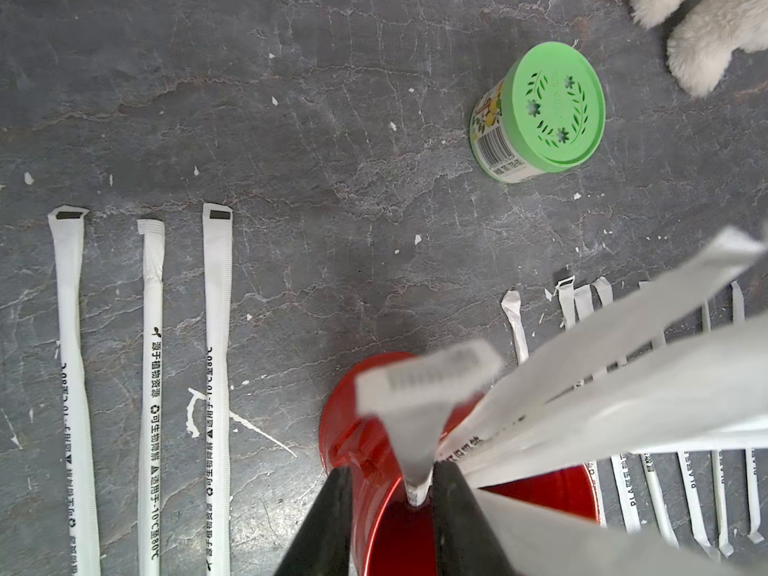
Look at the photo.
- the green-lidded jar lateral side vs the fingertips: right
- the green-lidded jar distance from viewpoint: 211 millimeters
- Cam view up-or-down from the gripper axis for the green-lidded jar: up
